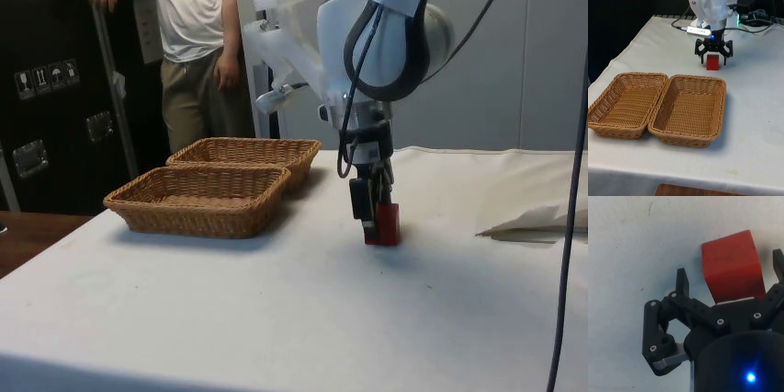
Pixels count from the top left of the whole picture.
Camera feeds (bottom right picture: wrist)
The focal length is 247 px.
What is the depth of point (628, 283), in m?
0.286
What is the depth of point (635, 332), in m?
0.358
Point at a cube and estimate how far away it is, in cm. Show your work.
Pixel: (731, 266)
Endpoints: (703, 272), (760, 262)
Span in pixels = sqrt((760 - 703)**2 + (272 - 262)**2) = 58 px
Real span ~ 4.9 cm
Distance from the camera = focal length * real span / span in pixels = 247 * 4.9 / 58 = 20.9 cm
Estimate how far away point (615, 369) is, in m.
0.438
